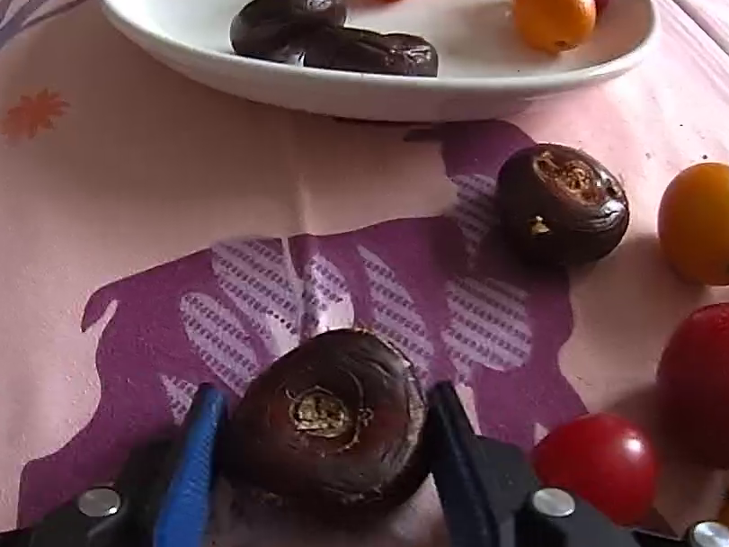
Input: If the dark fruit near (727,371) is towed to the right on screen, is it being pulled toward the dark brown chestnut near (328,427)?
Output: no
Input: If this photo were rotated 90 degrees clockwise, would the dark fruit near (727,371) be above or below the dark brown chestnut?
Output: below
